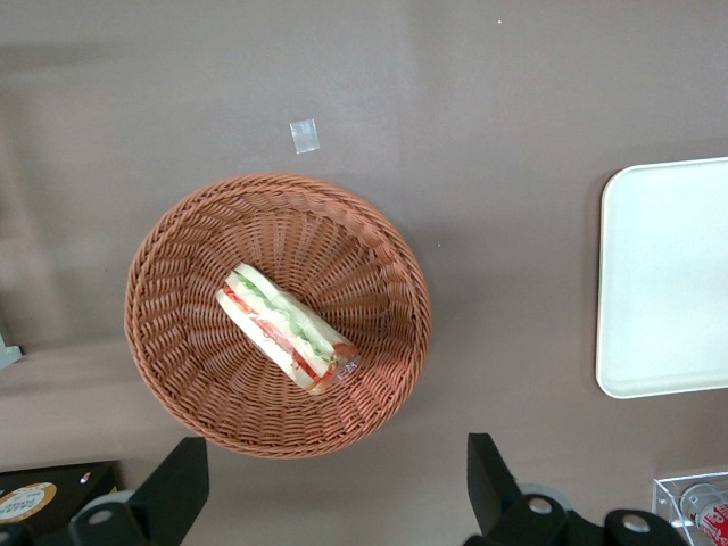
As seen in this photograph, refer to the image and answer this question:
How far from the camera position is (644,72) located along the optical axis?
0.439m

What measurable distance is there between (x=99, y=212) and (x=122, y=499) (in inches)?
16.65

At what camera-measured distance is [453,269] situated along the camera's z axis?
0.481m

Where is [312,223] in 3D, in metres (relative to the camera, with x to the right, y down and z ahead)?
(-0.057, -0.057, 0.453)

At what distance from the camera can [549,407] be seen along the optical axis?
0.525 metres

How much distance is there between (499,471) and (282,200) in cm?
35.8

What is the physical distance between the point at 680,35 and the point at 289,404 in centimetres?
55.3

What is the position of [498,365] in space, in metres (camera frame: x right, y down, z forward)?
(0.152, 0.100, 0.510)

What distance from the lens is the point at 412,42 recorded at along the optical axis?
1.400 ft

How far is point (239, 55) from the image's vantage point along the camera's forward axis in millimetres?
425

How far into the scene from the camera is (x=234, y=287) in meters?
0.427

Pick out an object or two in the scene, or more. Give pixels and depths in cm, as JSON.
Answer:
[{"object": "sandwich", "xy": [286, 328], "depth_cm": 39.0}, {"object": "basket", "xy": [183, 342], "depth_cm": 47.2}]

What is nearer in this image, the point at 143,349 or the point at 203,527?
the point at 143,349

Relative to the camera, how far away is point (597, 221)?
0.473m

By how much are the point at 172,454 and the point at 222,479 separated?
463mm

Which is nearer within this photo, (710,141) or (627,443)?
(710,141)

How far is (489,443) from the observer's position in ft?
0.444

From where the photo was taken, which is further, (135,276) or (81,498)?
(81,498)
